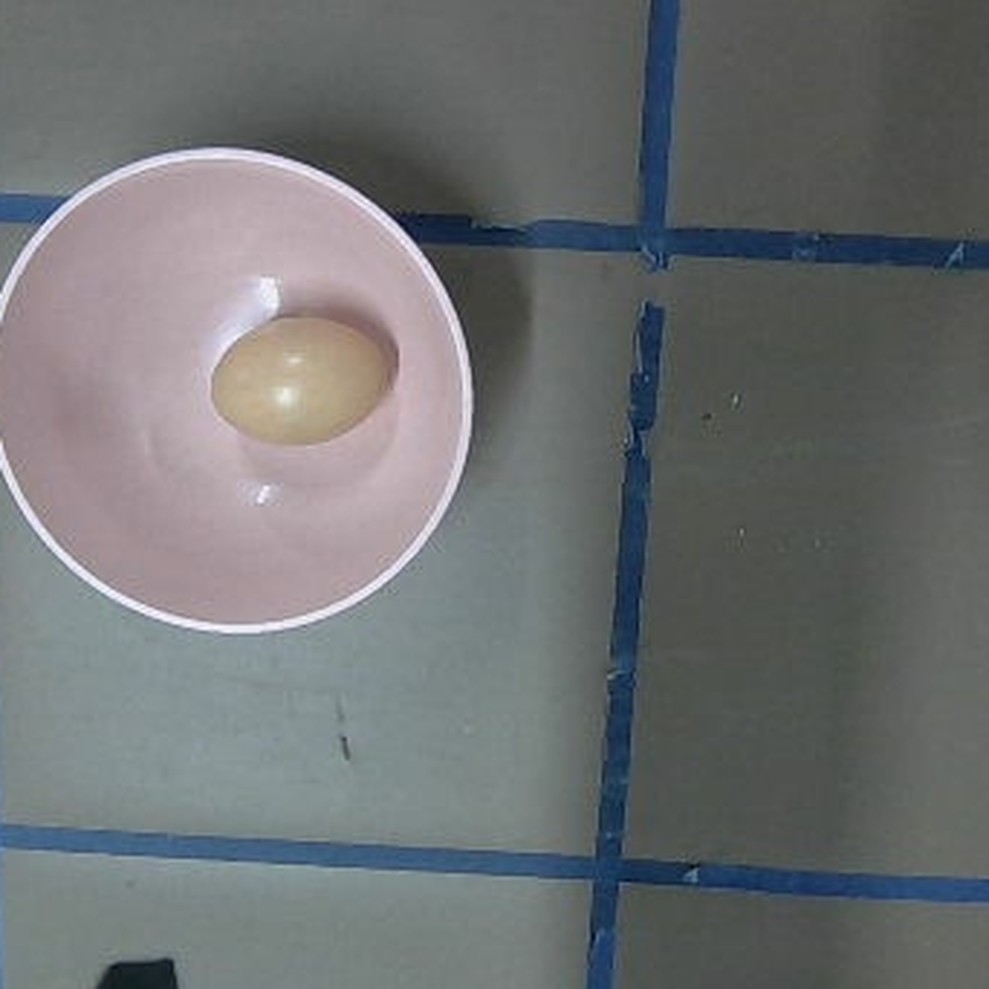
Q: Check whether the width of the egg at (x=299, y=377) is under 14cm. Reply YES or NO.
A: YES
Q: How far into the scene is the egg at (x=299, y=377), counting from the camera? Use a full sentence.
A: The depth of the egg at (x=299, y=377) is 44cm.
